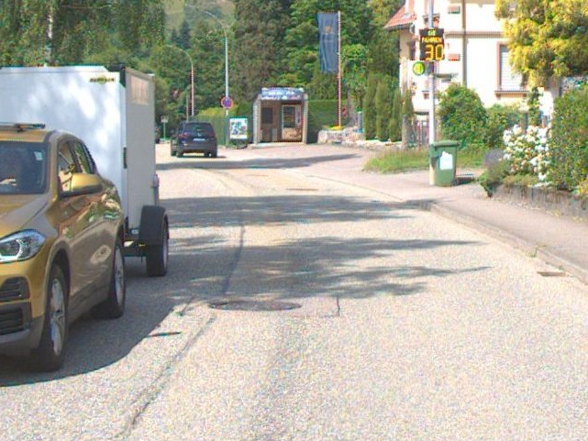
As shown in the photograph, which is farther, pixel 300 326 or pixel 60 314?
pixel 300 326

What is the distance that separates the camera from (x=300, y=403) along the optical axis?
27.7 ft

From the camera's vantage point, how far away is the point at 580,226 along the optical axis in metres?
21.0

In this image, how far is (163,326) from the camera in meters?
11.7

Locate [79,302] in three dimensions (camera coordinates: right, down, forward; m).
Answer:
(-1.46, 0.53, 10.35)

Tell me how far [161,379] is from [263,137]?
70.1 meters

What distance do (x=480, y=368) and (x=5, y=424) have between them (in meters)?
3.17

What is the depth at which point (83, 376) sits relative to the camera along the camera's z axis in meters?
9.48

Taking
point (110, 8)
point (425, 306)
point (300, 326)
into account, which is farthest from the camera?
point (110, 8)

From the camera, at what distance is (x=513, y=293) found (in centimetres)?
1386

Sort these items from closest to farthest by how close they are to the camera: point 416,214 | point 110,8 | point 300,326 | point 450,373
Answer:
point 450,373 → point 300,326 → point 416,214 → point 110,8

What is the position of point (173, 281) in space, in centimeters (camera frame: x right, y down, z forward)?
(-121, 59, 1520)

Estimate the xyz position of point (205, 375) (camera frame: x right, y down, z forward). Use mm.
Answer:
(-539, 912, 9328)

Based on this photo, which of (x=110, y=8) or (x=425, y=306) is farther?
(x=110, y=8)

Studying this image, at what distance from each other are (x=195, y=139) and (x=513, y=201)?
4109 cm

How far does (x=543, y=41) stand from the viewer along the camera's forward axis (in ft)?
88.5

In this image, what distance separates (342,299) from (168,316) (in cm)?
180

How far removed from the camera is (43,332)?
9.55 meters

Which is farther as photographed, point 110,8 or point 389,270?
point 110,8

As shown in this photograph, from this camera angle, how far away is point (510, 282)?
14.9m

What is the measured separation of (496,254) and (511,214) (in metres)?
5.97

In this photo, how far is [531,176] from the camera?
88.5 ft

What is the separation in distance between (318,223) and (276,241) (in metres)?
3.89
